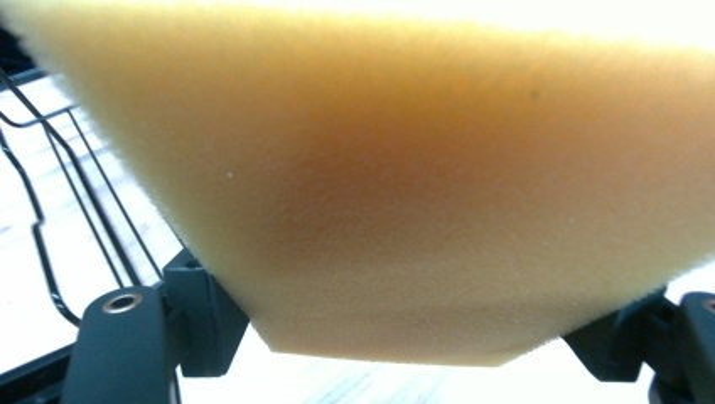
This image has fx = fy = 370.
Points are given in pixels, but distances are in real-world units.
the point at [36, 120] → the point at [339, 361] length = 327 millimeters
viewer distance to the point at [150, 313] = 61 millimeters
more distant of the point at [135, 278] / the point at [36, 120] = The point at [36, 120]
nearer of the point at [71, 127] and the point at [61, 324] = The point at [61, 324]
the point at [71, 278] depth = 225 millimeters
